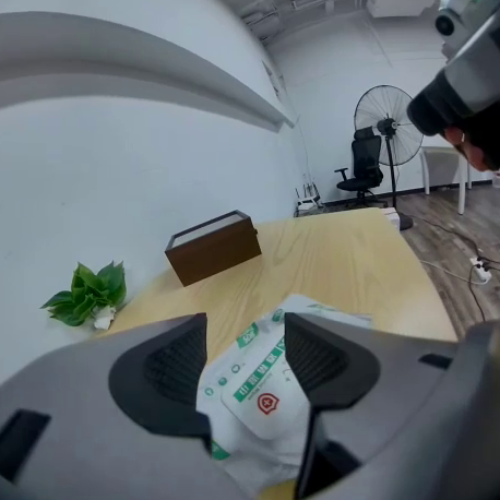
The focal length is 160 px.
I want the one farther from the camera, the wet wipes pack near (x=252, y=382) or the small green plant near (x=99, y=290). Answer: The small green plant.
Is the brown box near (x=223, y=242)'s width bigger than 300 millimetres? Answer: No.
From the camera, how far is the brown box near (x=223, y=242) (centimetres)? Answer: 36.5 centimetres.
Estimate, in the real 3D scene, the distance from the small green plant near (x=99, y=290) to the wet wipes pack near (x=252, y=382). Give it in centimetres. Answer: 37.9 centimetres.
